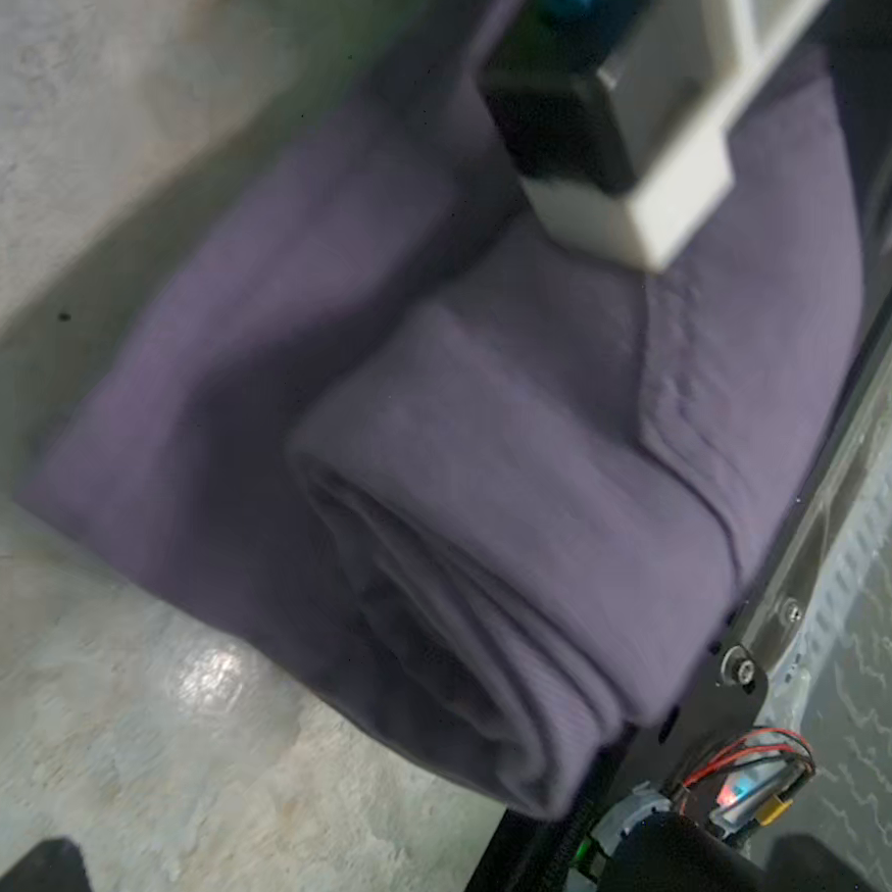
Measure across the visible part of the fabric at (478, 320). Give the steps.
Real size ≈ 13.3 cm
Opposite edges: (261, 180), (782, 516)
Size in pixels = √((782 − 261)² + (516 − 180)²) = 620 px
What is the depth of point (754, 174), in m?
0.142
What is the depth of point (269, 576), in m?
0.161
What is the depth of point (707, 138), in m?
0.126
